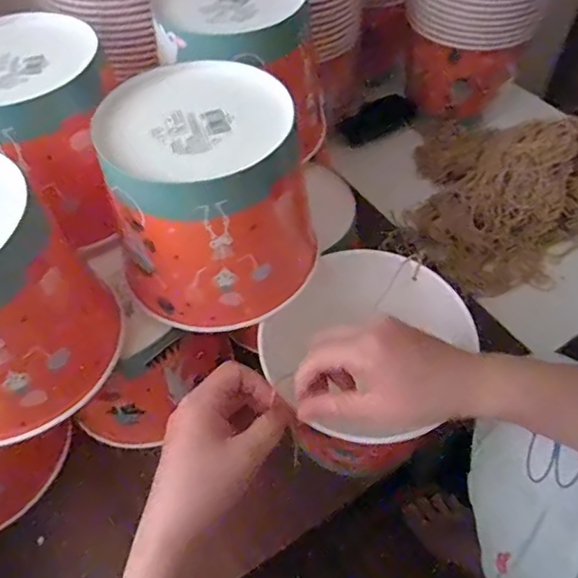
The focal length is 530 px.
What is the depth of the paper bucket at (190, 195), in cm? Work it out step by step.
Edge pixels: (182, 63), (228, 331)
Actual span ≈ 19.9 cm
Span in the image = sqrt((228 - 182)^2 + (331 - 63)^2) = 272 px
Depth = focal length * actual span / span in the image = 530 * 19.9 / 272 = 38.8 cm
